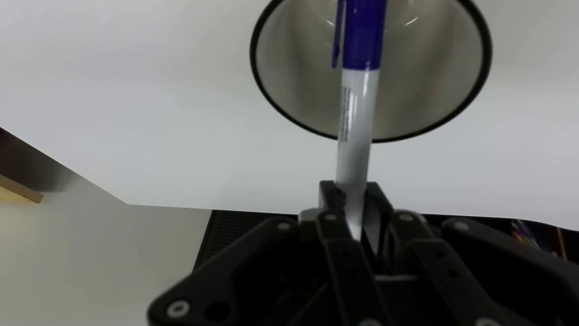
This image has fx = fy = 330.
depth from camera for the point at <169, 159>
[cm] ~44.7 cm
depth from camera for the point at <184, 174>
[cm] ~48.2 cm
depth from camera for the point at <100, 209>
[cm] ~102.5 cm
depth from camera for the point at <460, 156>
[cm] ~32.5 cm
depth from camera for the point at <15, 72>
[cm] ~33.7 cm
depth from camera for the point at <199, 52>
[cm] ~26.6 cm
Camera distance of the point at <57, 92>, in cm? ~35.4 cm
